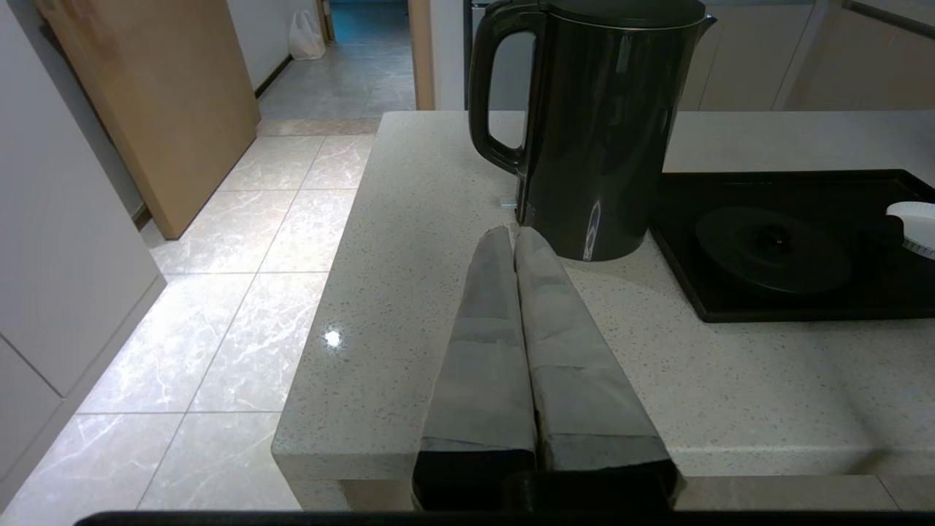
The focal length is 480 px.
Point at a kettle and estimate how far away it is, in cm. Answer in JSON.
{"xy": [615, 44], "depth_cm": 35.3}
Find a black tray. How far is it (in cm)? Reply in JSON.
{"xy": [838, 199], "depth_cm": 55.7}
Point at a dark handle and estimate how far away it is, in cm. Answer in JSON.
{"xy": [508, 24], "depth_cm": 38.9}
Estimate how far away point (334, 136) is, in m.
2.85
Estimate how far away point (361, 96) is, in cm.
345.6
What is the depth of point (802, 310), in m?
0.41
